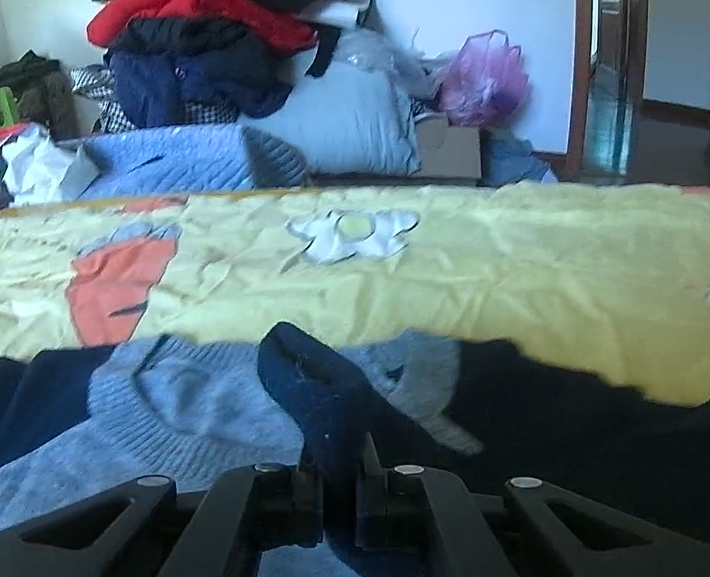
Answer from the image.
Input: Seen from the camera, which is farther off, the surface at x=579, y=133 or the doorway at x=620, y=3? If something is missing from the image, reply 'null'.
Output: the doorway at x=620, y=3
Input: Estimate the distance between the camera and the pink bag at x=487, y=79. (Unit: m)
If something is missing from the image, reply 'null'.
Output: 1.70 meters
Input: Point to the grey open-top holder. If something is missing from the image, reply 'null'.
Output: null
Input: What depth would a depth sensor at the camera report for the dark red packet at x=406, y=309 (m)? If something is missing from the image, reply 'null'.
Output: null
